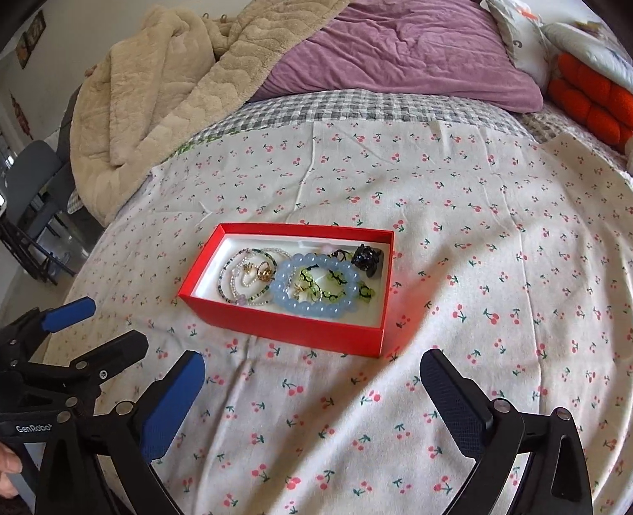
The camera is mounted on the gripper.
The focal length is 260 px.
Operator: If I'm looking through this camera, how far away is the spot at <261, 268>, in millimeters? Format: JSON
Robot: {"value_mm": 238}
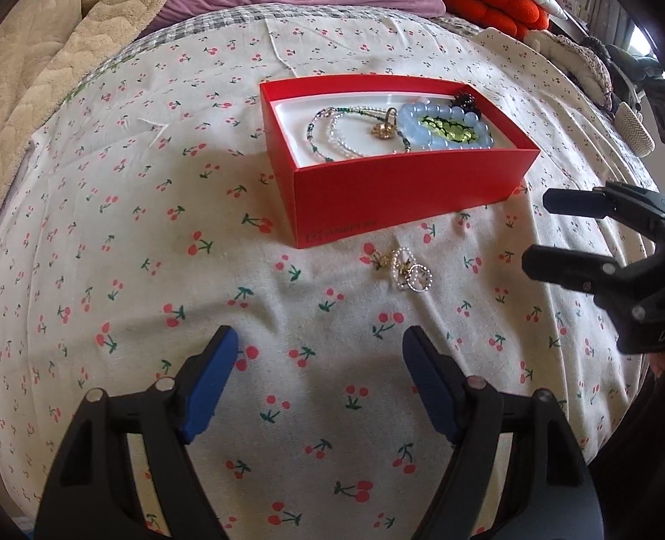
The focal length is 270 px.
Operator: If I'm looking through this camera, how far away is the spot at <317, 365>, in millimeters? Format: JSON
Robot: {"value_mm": 123}
